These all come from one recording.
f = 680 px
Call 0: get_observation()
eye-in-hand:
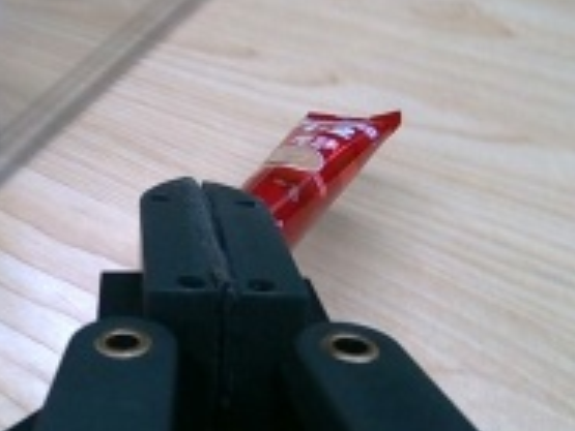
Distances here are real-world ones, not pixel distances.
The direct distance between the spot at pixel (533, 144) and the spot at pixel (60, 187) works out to 6.0 in.
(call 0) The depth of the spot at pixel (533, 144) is 9.4 in.
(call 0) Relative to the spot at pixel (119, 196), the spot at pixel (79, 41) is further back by 1.9 in.
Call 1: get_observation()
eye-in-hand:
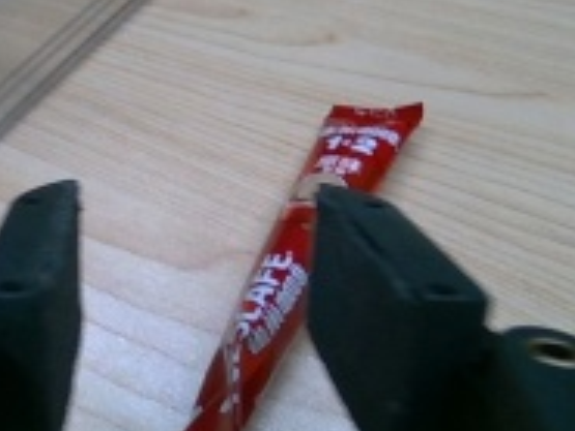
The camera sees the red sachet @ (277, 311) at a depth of 5.5 in.
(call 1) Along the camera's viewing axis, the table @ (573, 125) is 8.4 in out.
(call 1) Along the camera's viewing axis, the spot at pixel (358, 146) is 7.3 in out.
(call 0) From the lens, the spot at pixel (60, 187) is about 7.9 in away.
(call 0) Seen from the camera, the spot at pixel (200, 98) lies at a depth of 9.4 in.
